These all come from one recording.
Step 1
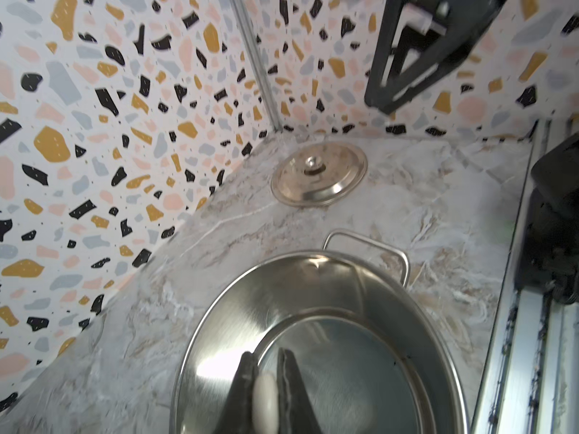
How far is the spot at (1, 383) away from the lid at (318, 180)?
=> around 82.6 centimeters
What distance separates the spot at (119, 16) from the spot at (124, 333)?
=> around 65.8 centimeters
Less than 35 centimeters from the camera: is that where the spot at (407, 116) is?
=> no
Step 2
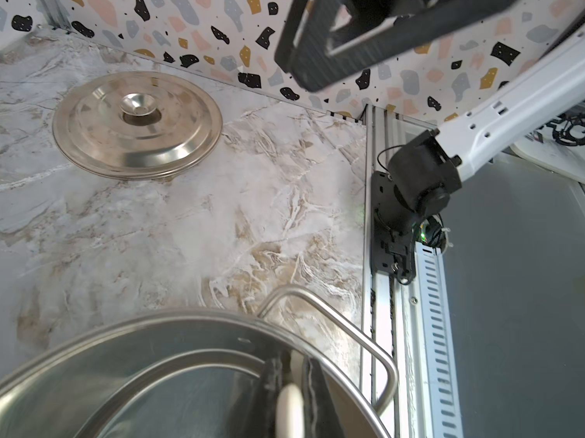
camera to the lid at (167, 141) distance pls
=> around 43.5 centimeters
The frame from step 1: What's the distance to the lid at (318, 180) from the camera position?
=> around 64.2 centimeters
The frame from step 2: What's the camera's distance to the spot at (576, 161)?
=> around 68.6 centimeters
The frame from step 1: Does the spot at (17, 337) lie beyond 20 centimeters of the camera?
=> yes
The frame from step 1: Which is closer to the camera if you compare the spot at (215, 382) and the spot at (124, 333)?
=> the spot at (215, 382)
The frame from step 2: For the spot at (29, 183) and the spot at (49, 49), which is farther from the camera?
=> the spot at (49, 49)
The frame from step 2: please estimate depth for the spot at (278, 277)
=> around 36.3 centimeters
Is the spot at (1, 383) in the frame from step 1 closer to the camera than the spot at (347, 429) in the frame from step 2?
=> no
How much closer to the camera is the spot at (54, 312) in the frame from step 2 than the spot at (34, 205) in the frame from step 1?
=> 17.0 centimeters
